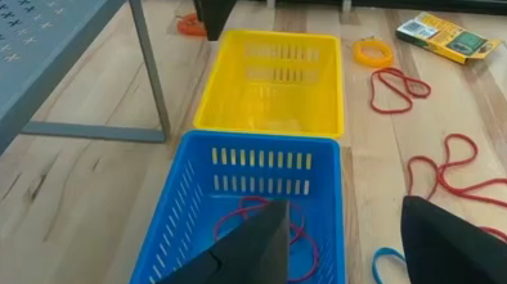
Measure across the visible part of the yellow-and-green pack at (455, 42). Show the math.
Actual size ≈ 11.2 cm
Edge pixels: (404, 23), (487, 54)
Size in the image = √((487 − 404)² + (54 − 23)²) = 89 px
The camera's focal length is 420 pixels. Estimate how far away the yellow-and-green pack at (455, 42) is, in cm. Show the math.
Distance from the camera = focal length × actual size / size in the image = 420 × 11.2 / 89 = 52.9 cm
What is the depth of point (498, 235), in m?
0.323
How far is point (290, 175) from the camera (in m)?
0.322
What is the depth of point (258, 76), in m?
0.440
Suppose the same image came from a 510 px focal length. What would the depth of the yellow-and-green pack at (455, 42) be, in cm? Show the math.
Distance from the camera = focal length × actual size / size in the image = 510 × 11.2 / 89 = 64.2 cm
